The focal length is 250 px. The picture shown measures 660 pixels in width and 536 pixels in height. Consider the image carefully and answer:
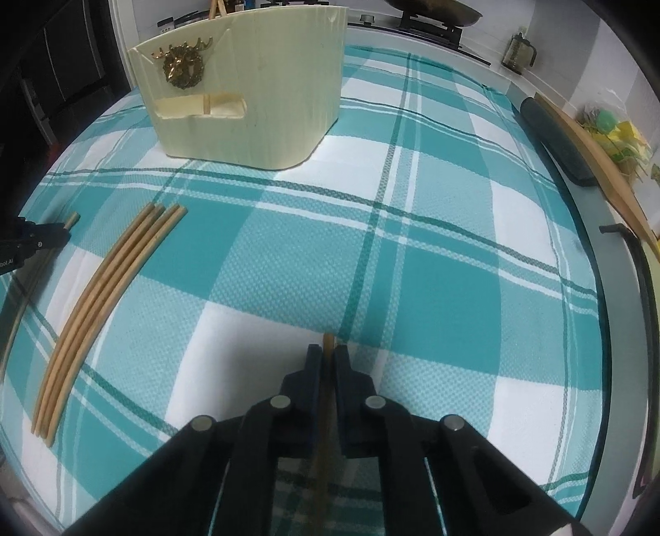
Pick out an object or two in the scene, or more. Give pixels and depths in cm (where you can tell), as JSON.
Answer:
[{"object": "cream ribbed utensil holder", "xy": [255, 91], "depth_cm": 11.6}, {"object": "glass jar", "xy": [517, 51]}, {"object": "wooden board", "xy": [598, 164]}]

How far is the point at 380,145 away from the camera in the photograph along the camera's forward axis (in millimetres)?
196

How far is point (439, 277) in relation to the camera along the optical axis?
0.144 metres

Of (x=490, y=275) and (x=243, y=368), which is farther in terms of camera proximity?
(x=490, y=275)

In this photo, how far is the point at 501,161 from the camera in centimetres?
20.8

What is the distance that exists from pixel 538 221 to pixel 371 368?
0.711 feet

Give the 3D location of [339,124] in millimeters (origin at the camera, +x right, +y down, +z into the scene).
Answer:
(13, -154, 208)

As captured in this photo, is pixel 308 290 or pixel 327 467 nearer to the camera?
pixel 327 467

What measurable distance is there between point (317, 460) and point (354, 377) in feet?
0.169

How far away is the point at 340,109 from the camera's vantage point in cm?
22.3

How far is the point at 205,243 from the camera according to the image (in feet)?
0.485

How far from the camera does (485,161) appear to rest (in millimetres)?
203

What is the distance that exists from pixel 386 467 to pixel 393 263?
11.5 cm

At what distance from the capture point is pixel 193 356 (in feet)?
0.391

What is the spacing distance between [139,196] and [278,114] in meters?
0.138

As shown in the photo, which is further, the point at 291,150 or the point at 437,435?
the point at 291,150

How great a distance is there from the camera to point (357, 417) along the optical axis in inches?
2.90

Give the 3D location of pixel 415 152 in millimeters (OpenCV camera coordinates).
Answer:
(80, -118, 194)
